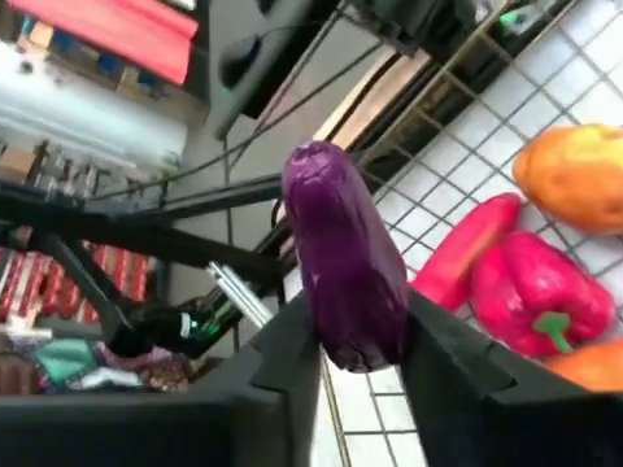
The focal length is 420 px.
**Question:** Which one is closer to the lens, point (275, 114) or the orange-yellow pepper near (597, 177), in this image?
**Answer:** the orange-yellow pepper near (597, 177)

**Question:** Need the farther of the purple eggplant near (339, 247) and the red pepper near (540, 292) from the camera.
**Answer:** the red pepper

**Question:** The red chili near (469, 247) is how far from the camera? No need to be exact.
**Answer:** 12 inches

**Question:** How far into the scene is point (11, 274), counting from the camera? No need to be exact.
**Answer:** 106 inches

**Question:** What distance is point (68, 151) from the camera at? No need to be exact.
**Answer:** 152 inches

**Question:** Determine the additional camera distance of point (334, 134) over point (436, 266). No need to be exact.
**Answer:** 8 inches

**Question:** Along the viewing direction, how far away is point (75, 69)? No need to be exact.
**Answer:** 146 inches

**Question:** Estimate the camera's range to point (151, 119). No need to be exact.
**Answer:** 152 inches

